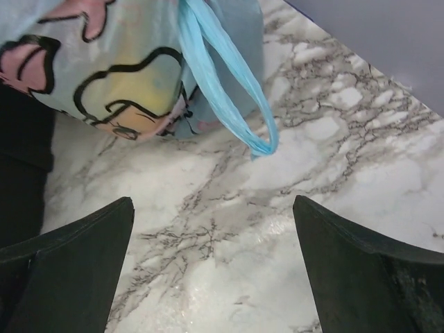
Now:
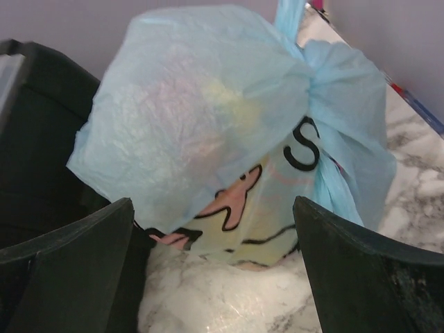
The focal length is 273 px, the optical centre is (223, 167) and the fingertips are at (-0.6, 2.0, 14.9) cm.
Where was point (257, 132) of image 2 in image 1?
out of view
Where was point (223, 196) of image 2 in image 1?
[76, 1]
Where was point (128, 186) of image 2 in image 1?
out of view
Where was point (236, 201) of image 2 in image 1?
[93, 8]
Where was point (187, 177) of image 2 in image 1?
out of view
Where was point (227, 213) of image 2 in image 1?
[84, 19]
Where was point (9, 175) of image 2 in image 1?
out of view
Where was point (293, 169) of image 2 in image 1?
out of view
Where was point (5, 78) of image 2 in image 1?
out of view
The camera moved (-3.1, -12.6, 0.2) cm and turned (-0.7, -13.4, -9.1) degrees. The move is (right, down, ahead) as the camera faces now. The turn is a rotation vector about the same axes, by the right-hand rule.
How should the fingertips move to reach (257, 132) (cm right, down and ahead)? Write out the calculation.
Match in image 1: out of view, so can't triangulate
Estimated depth ≈ 15.7 cm
Right of the camera = (x - centre x) · depth / focal length = (257 - 223) · 15.7 / 273 = 2.0 cm
Down from the camera = (y - centre y) · depth / focal length = (132 - 167) · 15.7 / 273 = -2.0 cm
From the fingertips = (right, down, depth) - fingertips = (2.0, -2.0, 15.7) - (-0.6, 2.0, 14.9) = (2.6, -4.0, 0.8) cm
Would closing now pinch that exact spot? no
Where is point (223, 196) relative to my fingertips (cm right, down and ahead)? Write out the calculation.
Match in image 1: (76, 1)
Lens distortion: small
Corrected for the turn = (76, 1) rotated by (0.7, 13.4, 9.1) degrees = (175, -5)
Parallax in y = -5 - 196 = -201 px
Pixels from centre = -5 - 167 = -172 px
Depth = (focal length · move down - pixels from centre · move ahead) / parallax = (273 · (-12.6) - (-172) · 0.2) / (-201) = (-3439.8 - (-34.4)) / (-201) = -3405.4 / (-201) = 16.9 cm
Right of the camera = (x - centre x) · depth / focal length = (223 - 223) · 16.9 / 273 = 0.0 cm
Down from the camera = (y - centre y) · depth / focal length = (196 - 167) · 16.9 / 273 = 1.8 cm
From the fingertips = (right, down, depth) - fingertips = (0.0, 1.8, 16.9) - (-0.6, 2.0, 14.9) = (0.6, -0.2, 2.0) cm
Would closing now pinch that exact spot? maybe
